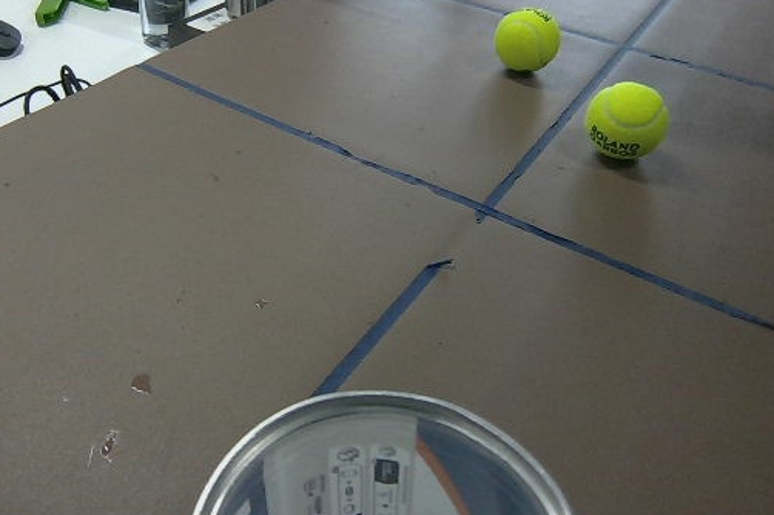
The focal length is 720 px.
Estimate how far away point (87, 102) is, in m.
0.682
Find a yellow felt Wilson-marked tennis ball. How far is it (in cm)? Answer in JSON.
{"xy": [626, 124], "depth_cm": 61.2}
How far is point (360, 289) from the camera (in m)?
0.498
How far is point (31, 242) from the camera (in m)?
0.520
